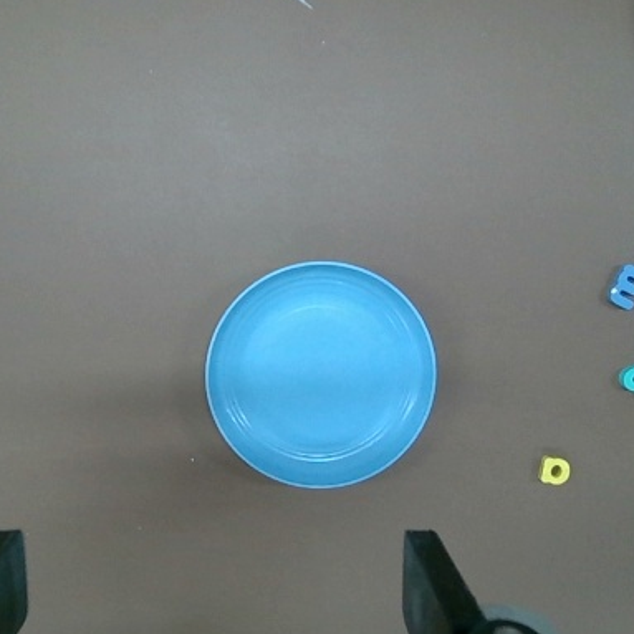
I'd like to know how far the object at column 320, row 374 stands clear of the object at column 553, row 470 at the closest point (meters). 0.12
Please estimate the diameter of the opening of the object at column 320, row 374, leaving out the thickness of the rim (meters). 0.18
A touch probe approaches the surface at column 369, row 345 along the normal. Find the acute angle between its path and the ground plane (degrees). 87
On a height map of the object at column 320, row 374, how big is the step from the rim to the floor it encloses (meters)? 0.02
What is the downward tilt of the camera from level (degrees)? 81
